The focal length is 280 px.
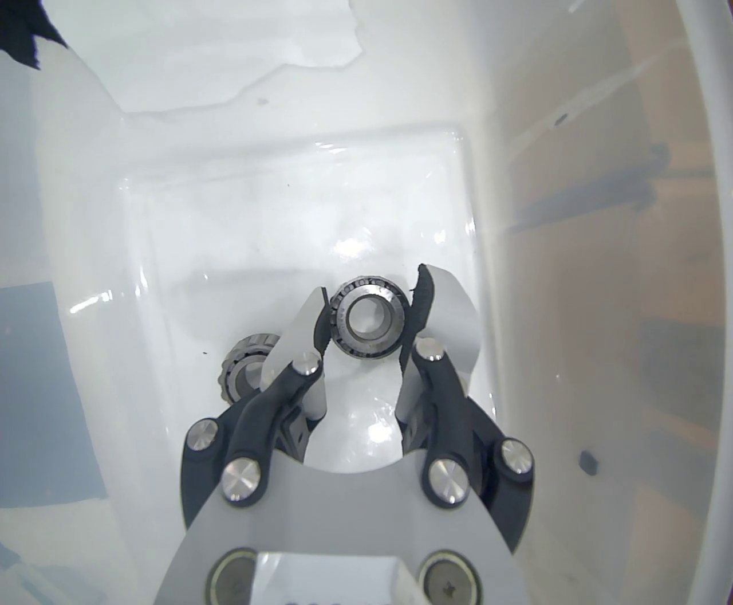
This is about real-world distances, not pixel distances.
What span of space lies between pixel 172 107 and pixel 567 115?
164 mm

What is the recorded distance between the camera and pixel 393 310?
4.64 inches

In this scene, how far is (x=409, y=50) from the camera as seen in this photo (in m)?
0.132

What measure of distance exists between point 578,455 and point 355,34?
0.214m

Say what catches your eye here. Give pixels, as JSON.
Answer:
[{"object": "steel tapered bearing", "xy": [369, 321]}]

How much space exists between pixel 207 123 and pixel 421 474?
0.529 feet

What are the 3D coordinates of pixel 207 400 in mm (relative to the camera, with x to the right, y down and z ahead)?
(-75, 53, 133)

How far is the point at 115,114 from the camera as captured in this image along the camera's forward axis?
0.396 ft

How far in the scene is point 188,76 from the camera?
0.123 m

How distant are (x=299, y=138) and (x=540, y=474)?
0.198 meters

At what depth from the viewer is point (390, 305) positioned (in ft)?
0.385

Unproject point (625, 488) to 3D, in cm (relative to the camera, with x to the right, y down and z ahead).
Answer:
(8.9, 6.5, 8.1)

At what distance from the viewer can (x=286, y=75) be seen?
0.127 metres

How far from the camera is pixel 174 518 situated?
0.135 meters

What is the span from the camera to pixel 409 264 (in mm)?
138

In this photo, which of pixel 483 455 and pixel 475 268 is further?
pixel 475 268

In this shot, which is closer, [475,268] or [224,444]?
[224,444]
